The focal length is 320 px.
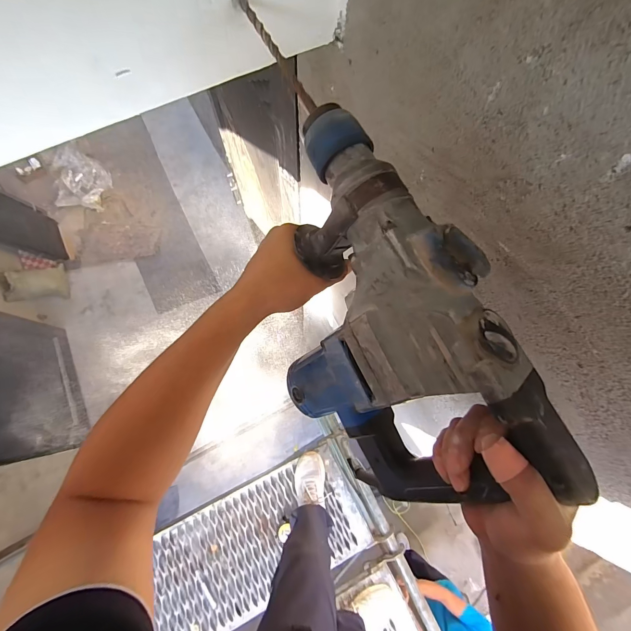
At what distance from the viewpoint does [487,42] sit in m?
0.24

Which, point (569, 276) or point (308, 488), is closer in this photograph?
point (569, 276)

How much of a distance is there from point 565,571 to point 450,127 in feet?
1.30

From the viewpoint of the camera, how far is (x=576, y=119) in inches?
8.62

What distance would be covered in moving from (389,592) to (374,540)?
0.16m

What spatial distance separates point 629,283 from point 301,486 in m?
1.15

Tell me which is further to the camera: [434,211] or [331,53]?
[331,53]

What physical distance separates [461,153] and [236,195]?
2.50 m

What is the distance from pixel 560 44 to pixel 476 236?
179mm

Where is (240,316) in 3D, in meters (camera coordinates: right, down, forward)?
(-0.070, 0.000, 0.296)

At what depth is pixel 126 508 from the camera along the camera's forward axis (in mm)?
271

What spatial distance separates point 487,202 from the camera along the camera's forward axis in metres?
0.32

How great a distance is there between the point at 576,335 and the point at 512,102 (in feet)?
0.71

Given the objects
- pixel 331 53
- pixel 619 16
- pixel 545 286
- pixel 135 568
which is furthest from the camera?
pixel 331 53

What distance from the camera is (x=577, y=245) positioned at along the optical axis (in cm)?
26.3

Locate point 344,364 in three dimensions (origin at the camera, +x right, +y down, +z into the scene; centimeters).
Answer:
(2.6, 4.3, 28.7)

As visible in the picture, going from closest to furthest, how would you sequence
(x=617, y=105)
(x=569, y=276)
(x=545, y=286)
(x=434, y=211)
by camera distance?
(x=617, y=105), (x=569, y=276), (x=545, y=286), (x=434, y=211)

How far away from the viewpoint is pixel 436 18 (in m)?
0.27

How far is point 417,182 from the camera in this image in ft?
1.33

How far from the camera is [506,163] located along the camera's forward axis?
0.28m

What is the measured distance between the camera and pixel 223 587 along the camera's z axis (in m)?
1.12

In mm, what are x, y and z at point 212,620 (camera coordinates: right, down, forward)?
(-341, 1009, 1095)

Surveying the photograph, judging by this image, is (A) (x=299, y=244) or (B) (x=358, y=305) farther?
(A) (x=299, y=244)
